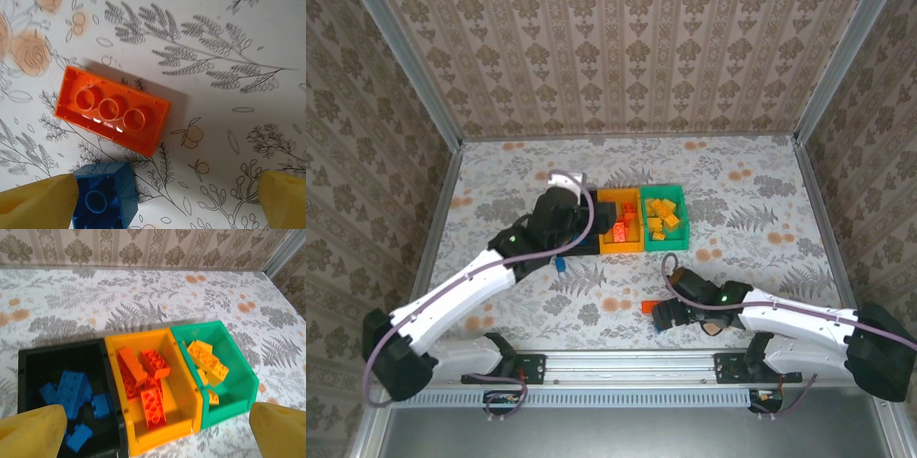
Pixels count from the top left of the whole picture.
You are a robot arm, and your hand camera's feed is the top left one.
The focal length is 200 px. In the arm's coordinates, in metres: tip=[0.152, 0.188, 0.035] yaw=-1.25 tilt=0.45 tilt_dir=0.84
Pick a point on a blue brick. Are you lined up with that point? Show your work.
Blue brick: pixel (105, 201)
Spot straight below the gripper: (177, 164)
Offset right in the image: about -0.035 m
Offset up in the image: about -0.015 m
Image right, in the arm's axes = (cos(yaw), sin(yaw)) = (cos(-1.25), sin(-1.25)) = (0.315, -0.949)
Image up, in the arm's axes = (-sin(yaw), cos(yaw)) = (0.949, 0.315)
Move = offset right * image right + offset up * image up = -0.035 * (0.315, -0.949) + (-0.015) * (0.949, 0.315) = (-0.025, 0.028) m
Target = tip + move = (0.152, 0.188) + (-0.025, 0.028) = (0.127, 0.216) m
Distance to move = sqrt((-0.025)^2 + 0.028^2) = 0.038 m
Lined up (within 0.02 m)? 0.038 >= 0.02, so no
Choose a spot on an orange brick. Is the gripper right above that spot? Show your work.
Orange brick: pixel (115, 111)
Spot straight below the gripper: (177, 164)
Offset right in the image: about -0.036 m
Offset up in the image: about 0.032 m
Image right, in the arm's axes = (cos(yaw), sin(yaw)) = (cos(-1.25), sin(-1.25)) = (0.315, -0.949)
Image up, in the arm's axes = (-sin(yaw), cos(yaw)) = (0.949, 0.315)
Move = offset right * image right + offset up * image up = -0.036 * (0.315, -0.949) + 0.032 * (0.949, 0.315) = (0.019, 0.044) m
Target = tip + move = (0.152, 0.188) + (0.019, 0.044) = (0.171, 0.232) m
Distance to move = sqrt(0.019^2 + 0.044^2) = 0.048 m
Lined up (within 0.02 m)? 0.048 >= 0.02, so no
